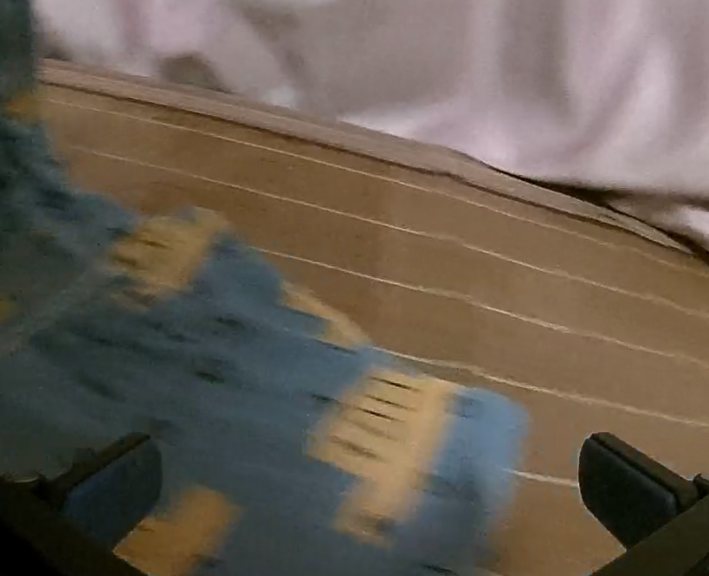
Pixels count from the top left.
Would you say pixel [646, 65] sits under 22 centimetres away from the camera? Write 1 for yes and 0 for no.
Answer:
0
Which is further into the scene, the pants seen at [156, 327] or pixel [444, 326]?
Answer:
pixel [444, 326]
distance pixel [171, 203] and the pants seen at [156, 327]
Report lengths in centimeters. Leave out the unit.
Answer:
13.0
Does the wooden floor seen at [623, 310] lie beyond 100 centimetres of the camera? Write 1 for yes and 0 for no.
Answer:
0
